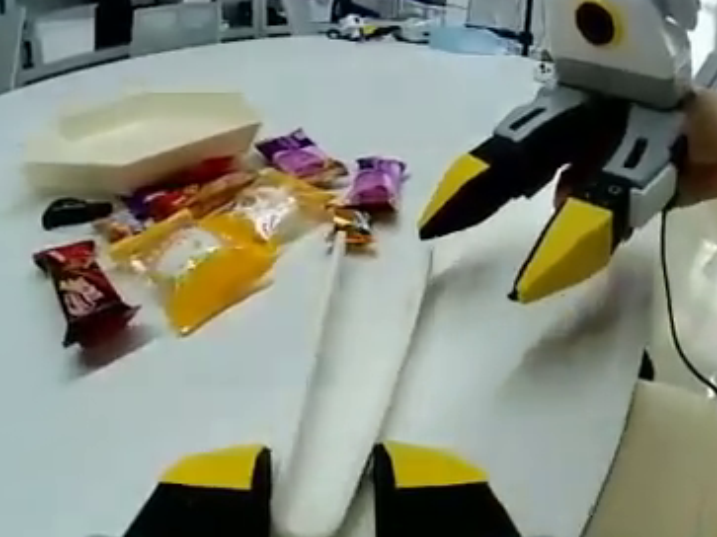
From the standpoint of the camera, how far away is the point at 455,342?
0.568 ft

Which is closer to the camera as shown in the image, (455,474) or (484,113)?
(455,474)

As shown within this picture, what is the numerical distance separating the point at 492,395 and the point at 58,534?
0.528ft

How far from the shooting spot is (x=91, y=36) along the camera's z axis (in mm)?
1642

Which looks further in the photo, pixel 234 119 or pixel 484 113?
pixel 484 113

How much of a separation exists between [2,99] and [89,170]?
2.555 ft

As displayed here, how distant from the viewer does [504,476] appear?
0.401 ft

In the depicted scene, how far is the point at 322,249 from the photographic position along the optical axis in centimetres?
22.1

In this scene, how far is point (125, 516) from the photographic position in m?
0.096

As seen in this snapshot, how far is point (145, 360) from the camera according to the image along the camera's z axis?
0.147 m

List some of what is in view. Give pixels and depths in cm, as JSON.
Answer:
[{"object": "cream boat-shaped container", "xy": [143, 137], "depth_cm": 34.0}]

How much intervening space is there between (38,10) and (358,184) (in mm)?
2708

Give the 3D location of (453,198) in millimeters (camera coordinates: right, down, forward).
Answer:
(45, -33, 193)

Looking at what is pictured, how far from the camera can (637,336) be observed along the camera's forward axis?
7.20 inches

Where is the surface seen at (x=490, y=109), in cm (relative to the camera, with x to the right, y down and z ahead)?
(18.9, -22.0, 53.5)

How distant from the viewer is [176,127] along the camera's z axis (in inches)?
14.26

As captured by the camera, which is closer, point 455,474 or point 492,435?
point 455,474

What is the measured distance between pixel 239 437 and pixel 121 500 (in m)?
0.046
